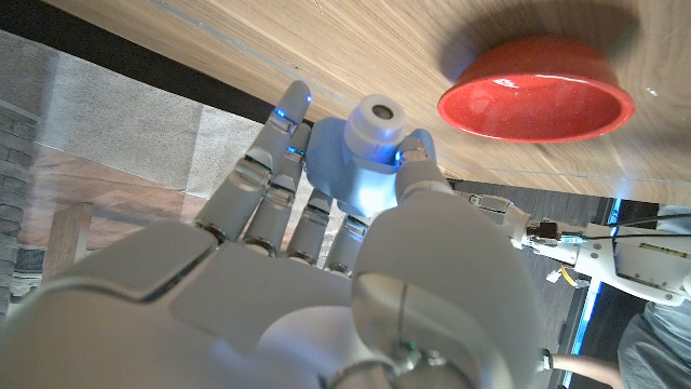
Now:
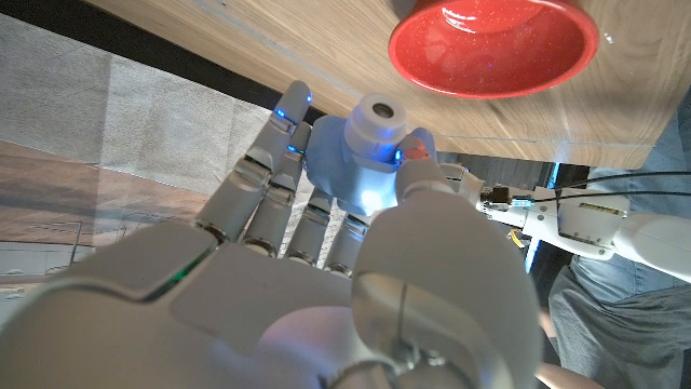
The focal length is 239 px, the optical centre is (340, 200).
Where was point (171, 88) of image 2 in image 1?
[242, 128]
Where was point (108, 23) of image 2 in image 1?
[202, 80]
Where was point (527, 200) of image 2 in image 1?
[578, 237]
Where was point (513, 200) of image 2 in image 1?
[562, 236]
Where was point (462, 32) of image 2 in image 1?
[504, 87]
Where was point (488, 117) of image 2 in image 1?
[532, 153]
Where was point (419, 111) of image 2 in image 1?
[459, 146]
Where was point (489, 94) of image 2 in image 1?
[532, 139]
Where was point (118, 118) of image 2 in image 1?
[202, 153]
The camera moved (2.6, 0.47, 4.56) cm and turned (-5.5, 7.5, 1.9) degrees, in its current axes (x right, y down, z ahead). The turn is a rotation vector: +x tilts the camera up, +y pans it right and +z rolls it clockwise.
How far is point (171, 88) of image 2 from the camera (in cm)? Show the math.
In image 1: (242, 128)
Lens distortion: small, but non-square pixels can throw off triangulation
Depth: about 50.1 cm
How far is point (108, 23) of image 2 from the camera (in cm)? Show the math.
In image 1: (202, 80)
Lens distortion: small, but non-square pixels can throw off triangulation
Depth: about 44.4 cm
